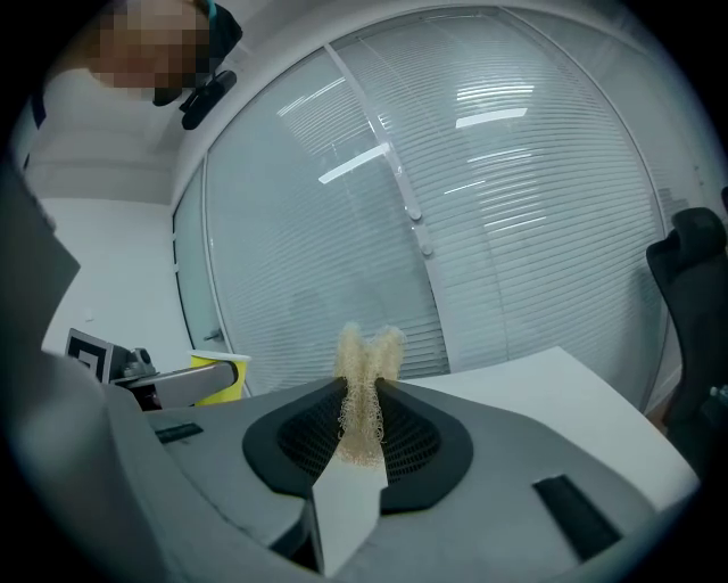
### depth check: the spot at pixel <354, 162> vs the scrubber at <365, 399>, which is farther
That's the spot at pixel <354, 162>.

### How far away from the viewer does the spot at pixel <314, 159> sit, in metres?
Estimated at 0.495 m.

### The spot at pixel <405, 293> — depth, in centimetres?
Looks like 46.2 cm.

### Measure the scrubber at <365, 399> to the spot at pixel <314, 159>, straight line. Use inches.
Roughly 26.4 in.

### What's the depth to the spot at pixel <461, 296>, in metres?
The spot at pixel <461, 296> sits about 0.404 m away.

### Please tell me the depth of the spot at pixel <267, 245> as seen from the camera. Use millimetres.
Estimated at 602 mm.

